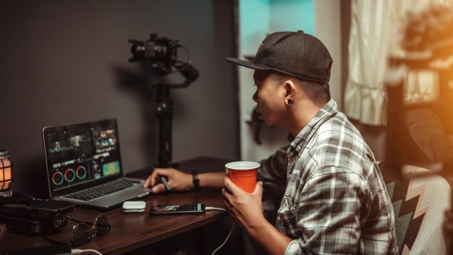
The laptop vs the sunglasses near (85, 231): is the first one nearer the camera? Write 1 for yes and 0 for no.
0
At what distance from the camera does the black snapback cap appear, in metres?
Approximately 1.48 m.
From the camera, how far is the smartphone, in metres?
1.60 m from the camera.
